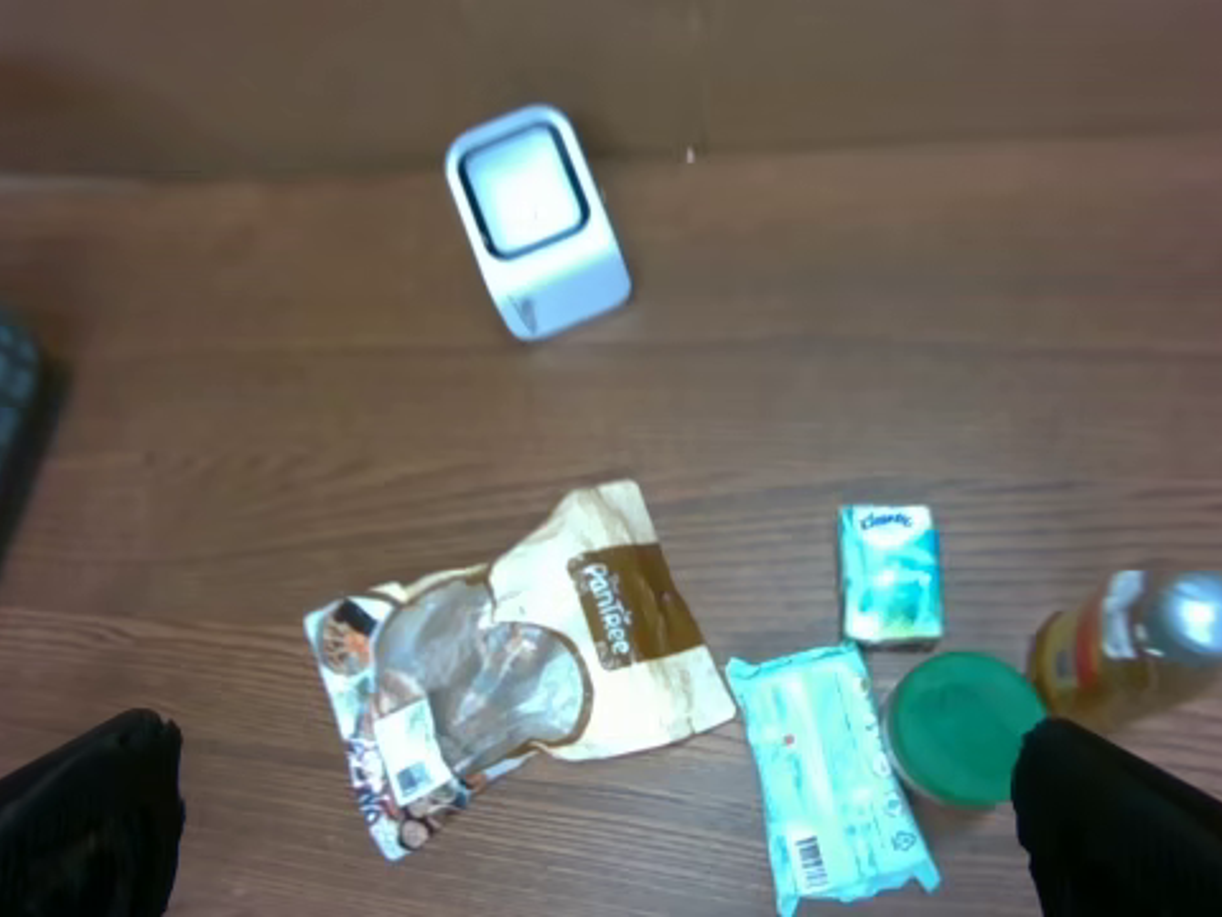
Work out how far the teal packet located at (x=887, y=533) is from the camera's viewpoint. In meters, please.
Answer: 0.456 m
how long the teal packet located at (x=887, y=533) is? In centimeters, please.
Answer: 7.4 cm
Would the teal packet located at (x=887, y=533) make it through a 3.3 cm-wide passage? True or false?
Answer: false
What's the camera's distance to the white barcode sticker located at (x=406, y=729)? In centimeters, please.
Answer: 46.9 cm
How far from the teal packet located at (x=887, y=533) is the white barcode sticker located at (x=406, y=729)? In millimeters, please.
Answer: 293 mm
